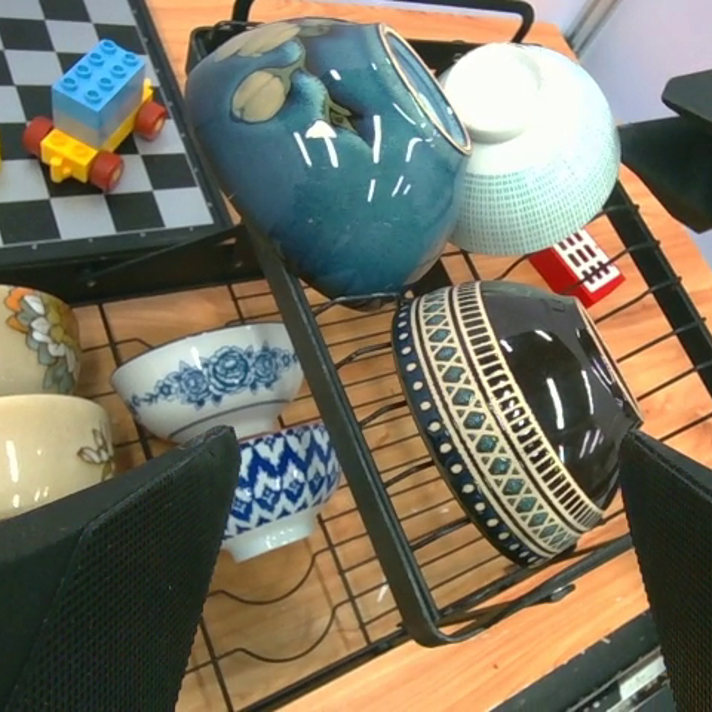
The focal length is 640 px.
### Imagine the robot picked up the dark bowl located at [524, 404] and placed it at the blue-banded bowl located at [292, 473]. Would it have moved the object closer to the camera or farther from the camera?
farther

### Robot gripper fingers open to 20 centimeters: is the dark bowl located at [524, 404] narrow enough to fit between them? Yes or no?
yes

### in this photo, which way does the dark bowl located at [524, 404] have to slide to end up at the blue-banded bowl located at [292, 473]: right or left?
left

